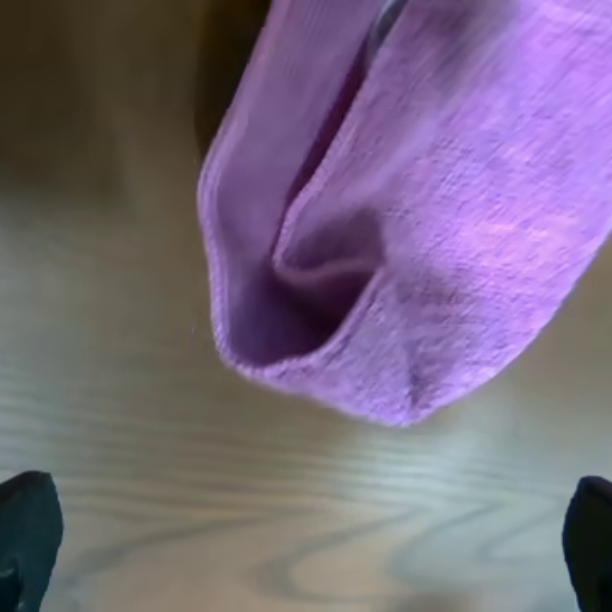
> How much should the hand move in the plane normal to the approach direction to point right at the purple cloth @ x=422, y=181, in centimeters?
Right 4 cm, up 3 cm.
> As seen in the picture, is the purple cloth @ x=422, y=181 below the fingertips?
No.
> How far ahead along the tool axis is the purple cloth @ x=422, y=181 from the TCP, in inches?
4 in.
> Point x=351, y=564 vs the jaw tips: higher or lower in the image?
Lower.
